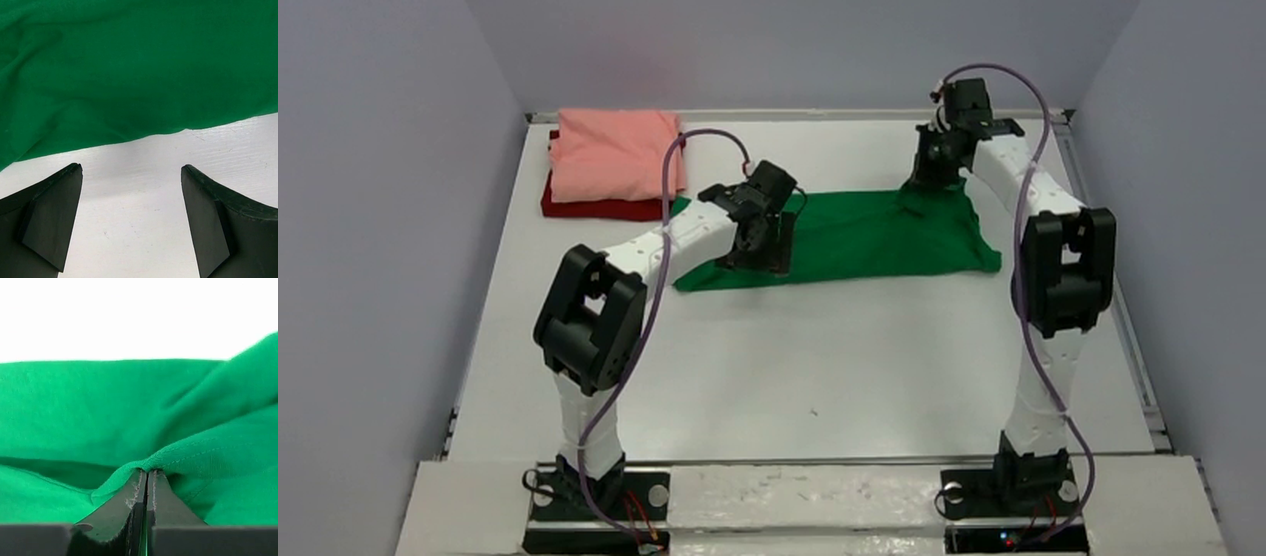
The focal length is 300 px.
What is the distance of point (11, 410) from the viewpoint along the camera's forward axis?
0.259 m

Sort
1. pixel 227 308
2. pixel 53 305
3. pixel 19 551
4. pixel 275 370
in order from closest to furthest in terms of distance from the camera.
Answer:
pixel 19 551 → pixel 275 370 → pixel 227 308 → pixel 53 305

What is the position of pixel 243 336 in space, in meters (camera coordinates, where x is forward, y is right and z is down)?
(0.192, 0.068, -0.053)

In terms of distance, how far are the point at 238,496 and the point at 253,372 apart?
7.9 cm

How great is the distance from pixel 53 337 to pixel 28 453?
0.326ft

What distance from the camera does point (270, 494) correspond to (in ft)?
0.596

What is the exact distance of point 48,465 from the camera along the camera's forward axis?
0.851 feet

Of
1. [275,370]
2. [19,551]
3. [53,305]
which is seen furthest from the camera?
[53,305]

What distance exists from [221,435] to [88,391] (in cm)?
11.2

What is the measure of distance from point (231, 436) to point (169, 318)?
0.093 meters

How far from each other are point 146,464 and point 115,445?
0.091 m

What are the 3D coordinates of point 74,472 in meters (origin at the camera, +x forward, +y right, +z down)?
(0.251, -0.053, 0.046)

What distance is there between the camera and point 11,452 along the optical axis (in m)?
0.264

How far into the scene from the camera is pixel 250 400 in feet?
0.587

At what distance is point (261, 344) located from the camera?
170 mm

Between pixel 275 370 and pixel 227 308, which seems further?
pixel 227 308

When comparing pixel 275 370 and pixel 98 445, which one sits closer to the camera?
pixel 275 370

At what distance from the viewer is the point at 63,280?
0.226 m

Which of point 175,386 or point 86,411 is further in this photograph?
point 86,411

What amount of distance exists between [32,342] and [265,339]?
17.7cm

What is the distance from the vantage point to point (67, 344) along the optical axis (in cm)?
23.7

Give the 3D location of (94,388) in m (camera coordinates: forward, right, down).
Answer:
(0.231, -0.033, -0.022)

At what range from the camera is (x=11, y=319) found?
249 millimetres
